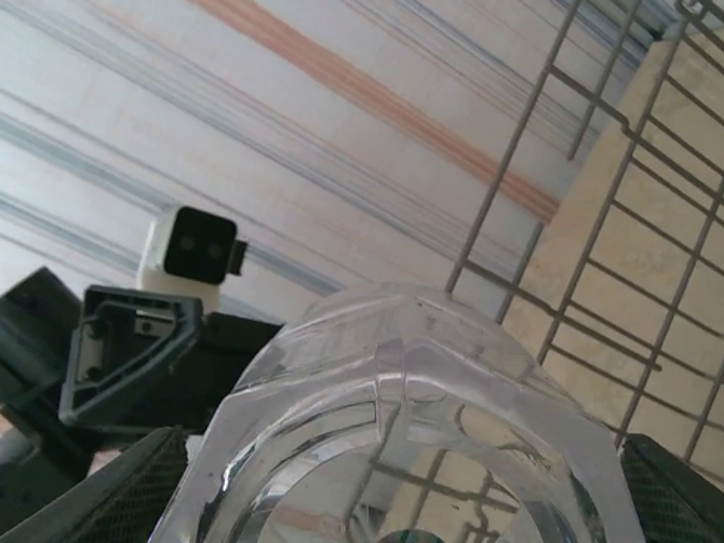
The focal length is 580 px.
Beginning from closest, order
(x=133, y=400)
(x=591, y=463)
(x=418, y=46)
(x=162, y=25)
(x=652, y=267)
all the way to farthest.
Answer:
(x=591, y=463) → (x=133, y=400) → (x=652, y=267) → (x=162, y=25) → (x=418, y=46)

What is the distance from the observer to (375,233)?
0.72m

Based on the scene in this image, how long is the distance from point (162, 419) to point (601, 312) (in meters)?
0.42

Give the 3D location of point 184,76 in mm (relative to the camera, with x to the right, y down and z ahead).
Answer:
(-190, -209, 632)

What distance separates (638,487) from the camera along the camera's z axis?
0.273 feet

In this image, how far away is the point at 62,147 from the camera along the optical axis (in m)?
0.62

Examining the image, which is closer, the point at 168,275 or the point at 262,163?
the point at 168,275

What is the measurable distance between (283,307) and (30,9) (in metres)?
0.40

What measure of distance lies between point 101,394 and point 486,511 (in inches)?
9.14

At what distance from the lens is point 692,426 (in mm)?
408

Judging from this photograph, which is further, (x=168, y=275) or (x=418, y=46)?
(x=418, y=46)

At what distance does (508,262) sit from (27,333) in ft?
1.90

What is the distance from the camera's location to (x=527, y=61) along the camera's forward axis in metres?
0.70

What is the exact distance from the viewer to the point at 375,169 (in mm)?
699

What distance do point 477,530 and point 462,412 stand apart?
17 millimetres

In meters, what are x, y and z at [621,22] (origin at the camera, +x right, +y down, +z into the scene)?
(0.323, -0.310, 0.703)

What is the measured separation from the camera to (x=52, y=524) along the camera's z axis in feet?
0.21

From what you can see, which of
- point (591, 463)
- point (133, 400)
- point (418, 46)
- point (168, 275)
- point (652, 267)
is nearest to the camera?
point (591, 463)

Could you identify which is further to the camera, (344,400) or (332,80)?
(332,80)

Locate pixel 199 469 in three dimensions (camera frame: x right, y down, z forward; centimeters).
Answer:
(-2.1, 2.6, 7.8)

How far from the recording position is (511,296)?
1.060 feet

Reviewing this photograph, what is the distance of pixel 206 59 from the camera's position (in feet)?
2.08

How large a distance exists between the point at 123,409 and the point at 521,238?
58.9 centimetres
